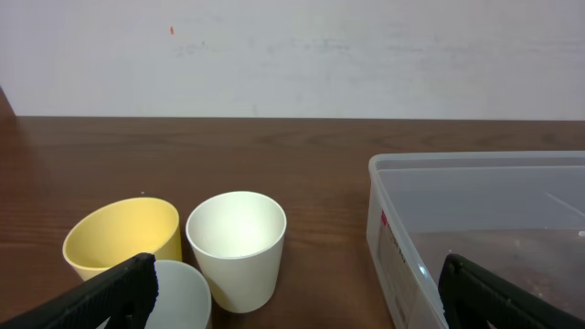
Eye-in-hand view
Would the horizontal pixel coordinate of the centre be smaller than that of the yellow cup?
no
If this photo were printed and then turned round through a full circle, which side would the yellow cup be on, right or left?
left
If you guide a person facing the camera toward the container located at column 488, row 206 by clock directions, with 12 straight ahead, is it closer to 3 o'clock or 9 o'clock?
9 o'clock
